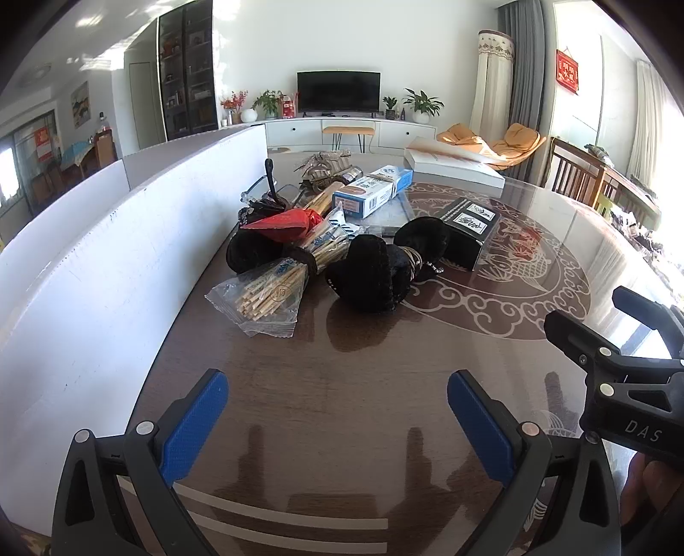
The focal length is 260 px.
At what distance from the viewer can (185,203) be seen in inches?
7.34

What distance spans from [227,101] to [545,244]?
3.346 meters

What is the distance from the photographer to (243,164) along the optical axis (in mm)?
294

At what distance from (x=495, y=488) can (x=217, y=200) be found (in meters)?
0.333

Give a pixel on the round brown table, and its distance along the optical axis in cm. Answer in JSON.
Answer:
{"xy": [325, 385], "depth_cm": 15.3}

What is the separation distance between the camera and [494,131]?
1944 millimetres

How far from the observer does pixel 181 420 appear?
67 mm

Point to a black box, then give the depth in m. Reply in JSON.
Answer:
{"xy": [470, 226], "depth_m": 0.223}

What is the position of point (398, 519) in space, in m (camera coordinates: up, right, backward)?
(-0.110, 0.031, -0.093)

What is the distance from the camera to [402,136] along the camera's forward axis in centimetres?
235.6

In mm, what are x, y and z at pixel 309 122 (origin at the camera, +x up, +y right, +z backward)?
(1810, -273, -2332)

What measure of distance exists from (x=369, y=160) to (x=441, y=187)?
7.42 inches

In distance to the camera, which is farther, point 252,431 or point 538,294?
point 538,294

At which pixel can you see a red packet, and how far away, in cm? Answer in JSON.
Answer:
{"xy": [286, 224], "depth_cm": 18.8}

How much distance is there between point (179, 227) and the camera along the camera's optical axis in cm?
18.4

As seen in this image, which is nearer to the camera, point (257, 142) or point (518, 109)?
point (257, 142)

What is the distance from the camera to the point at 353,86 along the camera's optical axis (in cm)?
214.7

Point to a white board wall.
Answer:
(94,265)

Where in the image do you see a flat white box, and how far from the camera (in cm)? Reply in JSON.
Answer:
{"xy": [453, 164], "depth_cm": 45.4}

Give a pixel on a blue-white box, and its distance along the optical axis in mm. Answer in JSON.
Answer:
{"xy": [372, 190], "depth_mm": 281}

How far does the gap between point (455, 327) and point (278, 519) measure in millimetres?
173

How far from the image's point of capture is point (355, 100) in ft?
7.407

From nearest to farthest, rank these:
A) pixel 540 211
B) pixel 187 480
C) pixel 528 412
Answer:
pixel 187 480 < pixel 528 412 < pixel 540 211
